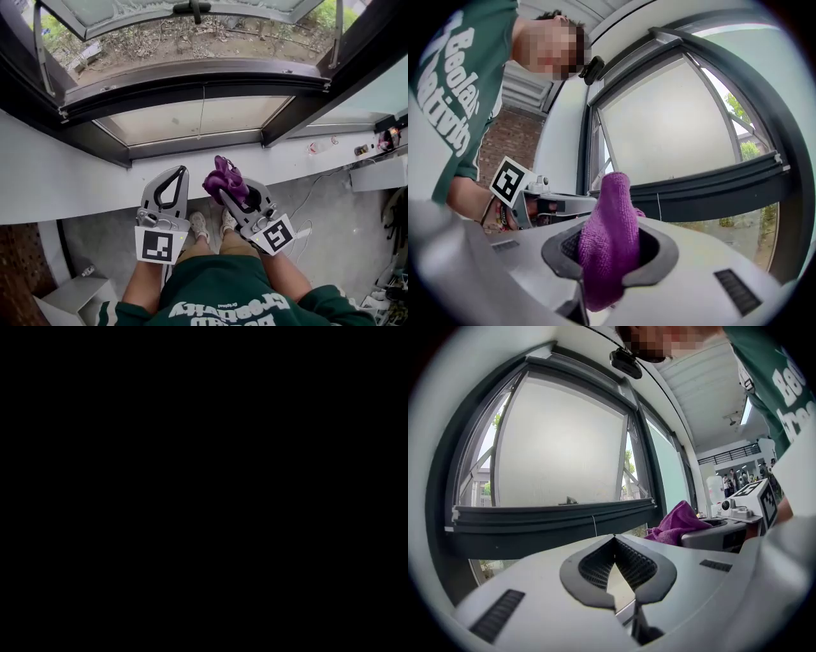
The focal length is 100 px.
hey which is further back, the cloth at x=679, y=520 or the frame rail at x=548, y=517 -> That's the frame rail.
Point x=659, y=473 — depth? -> Its depth is about 589 millimetres.
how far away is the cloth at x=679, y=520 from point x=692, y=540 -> ~34 millimetres
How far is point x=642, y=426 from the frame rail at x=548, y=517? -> Somewhere around 786 millimetres.
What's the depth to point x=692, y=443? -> It's roughly 2539 millimetres from the lens.
